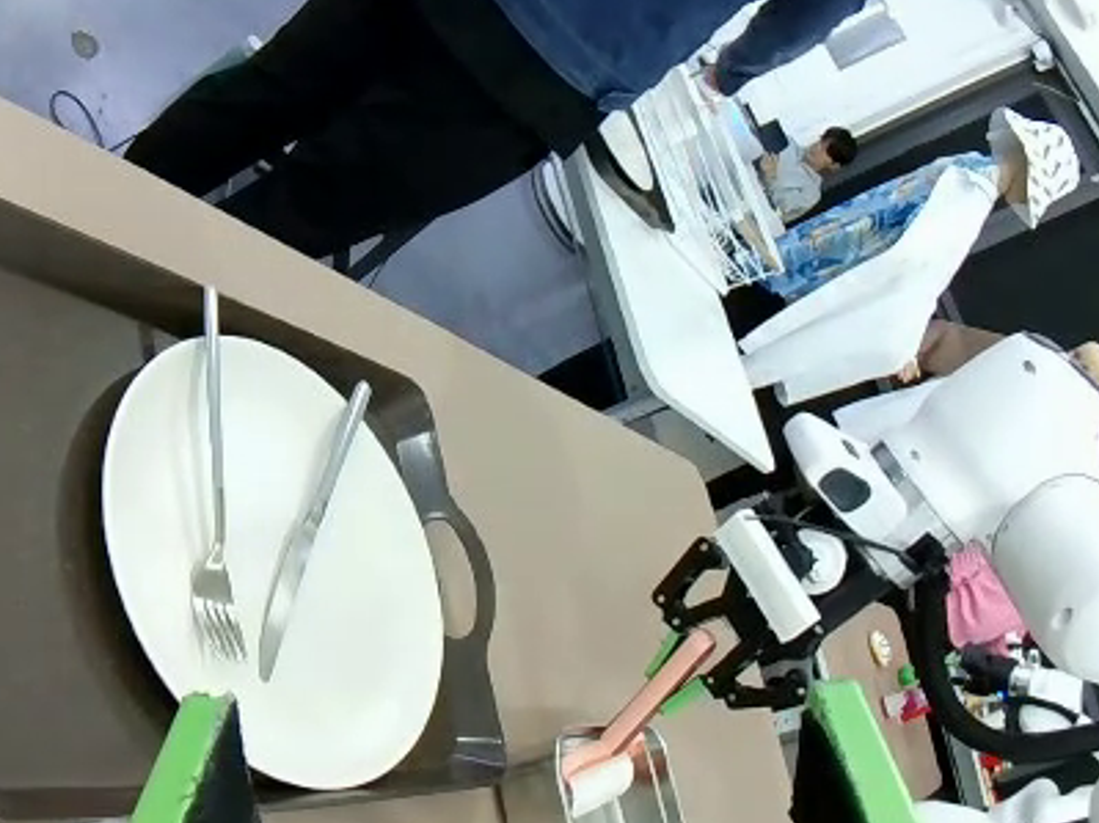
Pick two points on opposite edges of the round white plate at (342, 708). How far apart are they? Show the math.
Physical span ≈ 25.1 cm
Opposite edges: (165, 351), (377, 774)
Apparent span = √((377 − 165)² + (774 − 351)²) = 473 px
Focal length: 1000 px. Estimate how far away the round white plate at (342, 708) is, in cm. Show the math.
Depth = focal length × physical span / apparent span = 1000 × 25.1 / 473 = 53.1 cm
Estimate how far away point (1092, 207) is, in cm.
388.7
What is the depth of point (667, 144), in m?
1.980
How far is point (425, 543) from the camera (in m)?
0.641
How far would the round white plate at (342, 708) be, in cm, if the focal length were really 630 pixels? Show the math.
Depth = focal length × physical span / apparent span = 630 × 25.1 / 473 = 33.4 cm
